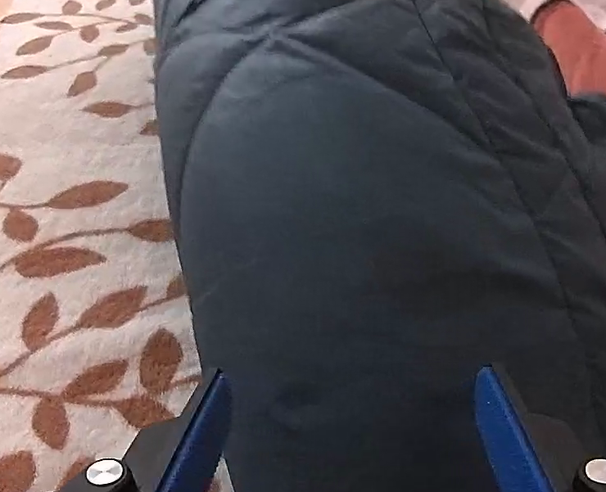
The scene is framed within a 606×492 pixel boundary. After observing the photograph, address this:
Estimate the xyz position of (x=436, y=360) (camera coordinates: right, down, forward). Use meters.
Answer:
(0.038, 0.033, 0.137)

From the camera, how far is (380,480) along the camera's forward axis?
12.6 centimetres

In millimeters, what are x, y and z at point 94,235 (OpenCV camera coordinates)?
(-103, -5, 232)

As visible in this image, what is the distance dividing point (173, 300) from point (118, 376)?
1.77 inches

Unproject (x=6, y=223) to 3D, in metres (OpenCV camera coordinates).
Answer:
(-0.149, -0.012, 0.219)

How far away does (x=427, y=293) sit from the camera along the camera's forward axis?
0.142 metres

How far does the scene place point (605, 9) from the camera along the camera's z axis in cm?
57.8

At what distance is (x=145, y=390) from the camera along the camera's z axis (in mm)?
193

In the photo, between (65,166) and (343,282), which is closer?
(343,282)

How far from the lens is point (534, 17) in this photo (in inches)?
20.65

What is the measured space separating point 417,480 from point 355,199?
0.084m

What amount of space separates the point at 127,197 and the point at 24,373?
0.354 feet

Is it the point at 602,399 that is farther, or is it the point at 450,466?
the point at 602,399

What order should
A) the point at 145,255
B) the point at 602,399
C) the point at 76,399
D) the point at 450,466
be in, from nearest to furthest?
1. the point at 450,466
2. the point at 602,399
3. the point at 76,399
4. the point at 145,255

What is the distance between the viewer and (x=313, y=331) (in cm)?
14.2

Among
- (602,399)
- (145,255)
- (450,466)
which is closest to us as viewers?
(450,466)

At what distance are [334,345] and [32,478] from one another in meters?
0.129

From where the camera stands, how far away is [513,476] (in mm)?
81

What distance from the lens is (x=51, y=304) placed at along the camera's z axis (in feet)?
0.665

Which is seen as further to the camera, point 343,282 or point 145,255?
point 145,255

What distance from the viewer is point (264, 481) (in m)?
0.136

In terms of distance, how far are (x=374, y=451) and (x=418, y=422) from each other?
1.5 centimetres

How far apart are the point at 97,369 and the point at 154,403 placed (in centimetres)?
2.8
